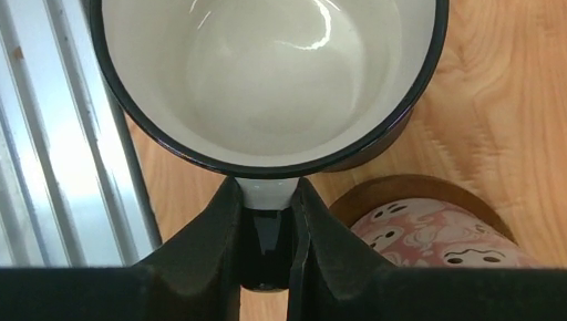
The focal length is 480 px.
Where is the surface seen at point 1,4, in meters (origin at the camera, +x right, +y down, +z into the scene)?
(-0.152, -0.084, 0.248)

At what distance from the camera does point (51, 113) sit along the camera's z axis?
25.3cm

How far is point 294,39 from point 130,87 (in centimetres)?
5.2

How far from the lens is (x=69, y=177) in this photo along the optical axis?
0.26m

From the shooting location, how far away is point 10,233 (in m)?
0.26

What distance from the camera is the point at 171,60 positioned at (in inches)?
5.42

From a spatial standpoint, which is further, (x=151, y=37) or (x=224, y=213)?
(x=151, y=37)

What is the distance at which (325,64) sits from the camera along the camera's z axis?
0.466 feet

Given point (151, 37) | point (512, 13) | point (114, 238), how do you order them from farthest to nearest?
point (114, 238) > point (512, 13) > point (151, 37)

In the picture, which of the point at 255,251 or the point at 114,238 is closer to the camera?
the point at 255,251

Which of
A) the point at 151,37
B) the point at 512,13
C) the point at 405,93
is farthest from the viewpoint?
the point at 512,13

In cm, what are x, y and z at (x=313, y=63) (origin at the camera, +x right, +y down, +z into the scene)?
(0.9, -2.9, 14.2)

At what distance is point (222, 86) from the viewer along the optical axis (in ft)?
0.47

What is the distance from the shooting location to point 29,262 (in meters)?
0.26

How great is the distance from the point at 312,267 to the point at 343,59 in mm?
77

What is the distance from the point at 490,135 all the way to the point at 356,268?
184 mm

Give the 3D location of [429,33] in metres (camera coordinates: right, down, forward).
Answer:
(0.034, -0.029, 0.109)

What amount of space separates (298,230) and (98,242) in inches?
7.57

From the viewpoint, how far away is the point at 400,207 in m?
0.22

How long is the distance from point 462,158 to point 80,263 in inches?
8.24

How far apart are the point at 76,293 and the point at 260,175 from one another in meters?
0.08

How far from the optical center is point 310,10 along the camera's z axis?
142mm

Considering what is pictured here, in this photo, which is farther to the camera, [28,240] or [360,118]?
[28,240]
